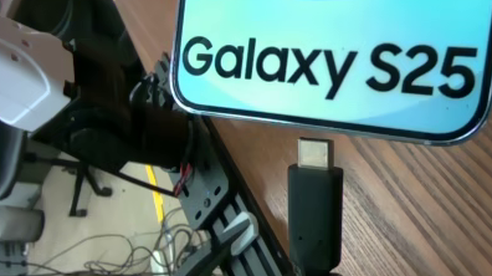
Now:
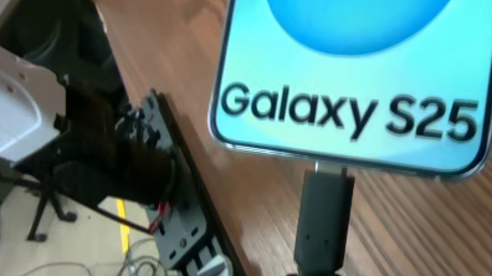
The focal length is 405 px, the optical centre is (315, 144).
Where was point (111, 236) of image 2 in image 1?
[146, 207]
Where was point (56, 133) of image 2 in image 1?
[67, 100]
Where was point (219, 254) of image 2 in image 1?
[243, 211]
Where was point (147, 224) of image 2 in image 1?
[171, 187]
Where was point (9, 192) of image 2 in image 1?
[47, 172]
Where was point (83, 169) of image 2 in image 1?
[100, 134]
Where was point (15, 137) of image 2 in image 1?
[27, 107]
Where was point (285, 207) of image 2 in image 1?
hidden
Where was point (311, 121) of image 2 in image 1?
moved
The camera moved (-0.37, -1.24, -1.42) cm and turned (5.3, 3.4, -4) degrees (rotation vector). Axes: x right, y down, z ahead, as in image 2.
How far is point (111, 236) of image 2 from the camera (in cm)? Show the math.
Match in image 1: (146, 207)
Lens distortion: small
Corrected for the turn = (146, 207) rotated by (-5.3, -3.4, 4) degrees = (108, 235)
Shift in x = 108 − 111 = -3 px, too small to triangulate
Estimated depth ≈ 173.9 cm
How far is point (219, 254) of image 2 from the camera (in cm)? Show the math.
Match in image 1: (243, 211)
Lens distortion: small
Corrected for the turn = (243, 211) rotated by (-5.3, -3.4, 4) degrees = (210, 245)
Shift in x = 210 − 219 = -9 px, too small to triangulate
Estimated depth ≈ 36.0 cm
